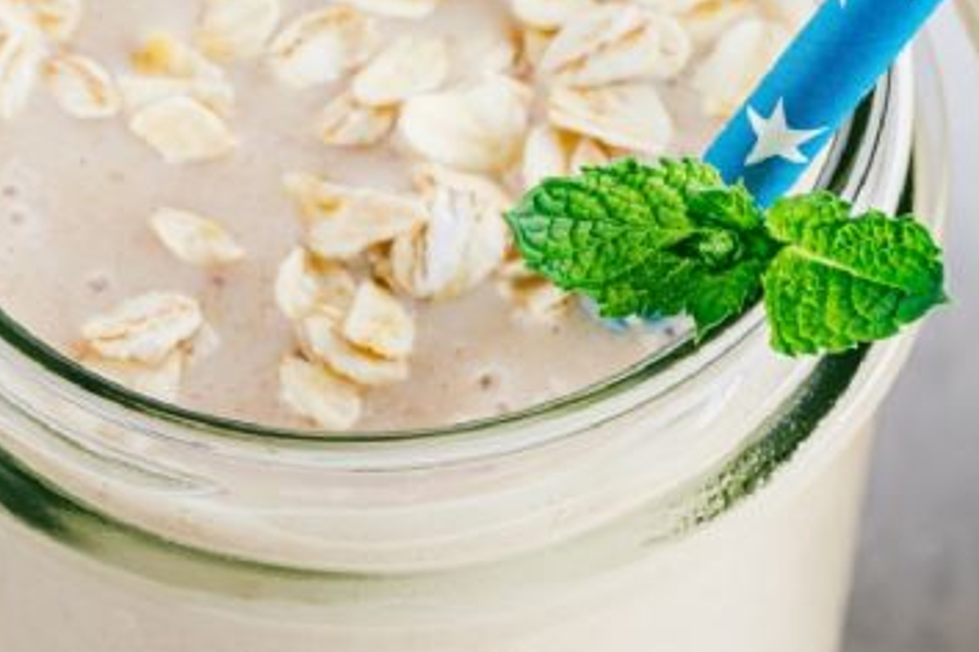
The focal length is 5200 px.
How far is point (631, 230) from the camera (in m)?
0.379
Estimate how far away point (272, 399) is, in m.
0.390
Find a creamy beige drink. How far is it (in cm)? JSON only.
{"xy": [330, 78], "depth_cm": 40.8}
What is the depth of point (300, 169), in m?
0.403
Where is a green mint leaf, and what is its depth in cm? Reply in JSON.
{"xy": [648, 238], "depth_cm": 37.8}
